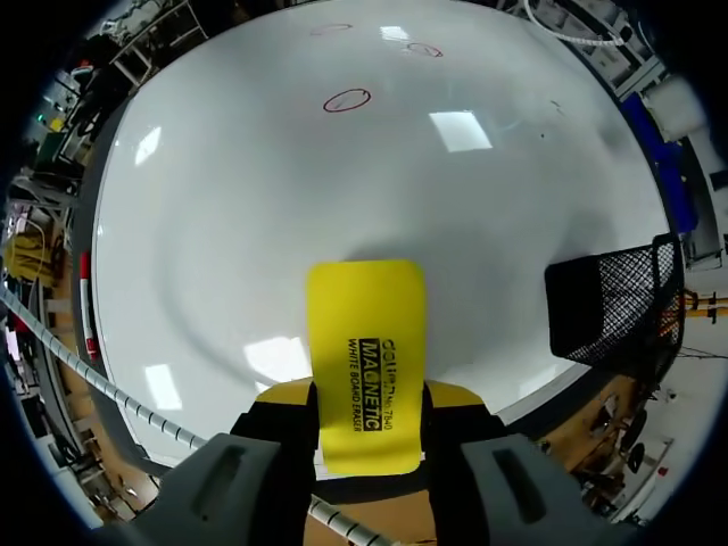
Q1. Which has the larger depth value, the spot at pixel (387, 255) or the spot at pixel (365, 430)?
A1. spot at pixel (387, 255)

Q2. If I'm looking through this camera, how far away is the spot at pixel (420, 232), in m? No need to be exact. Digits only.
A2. 0.14

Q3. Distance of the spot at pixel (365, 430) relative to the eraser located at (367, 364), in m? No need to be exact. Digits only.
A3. 0.03

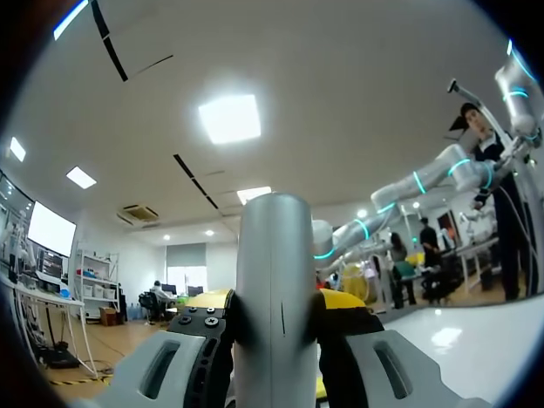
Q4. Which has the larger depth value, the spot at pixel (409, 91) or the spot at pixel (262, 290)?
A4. spot at pixel (409, 91)

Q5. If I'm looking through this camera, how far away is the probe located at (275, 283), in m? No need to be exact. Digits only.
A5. 0.08

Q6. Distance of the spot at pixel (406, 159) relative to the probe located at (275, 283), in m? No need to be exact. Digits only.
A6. 3.81

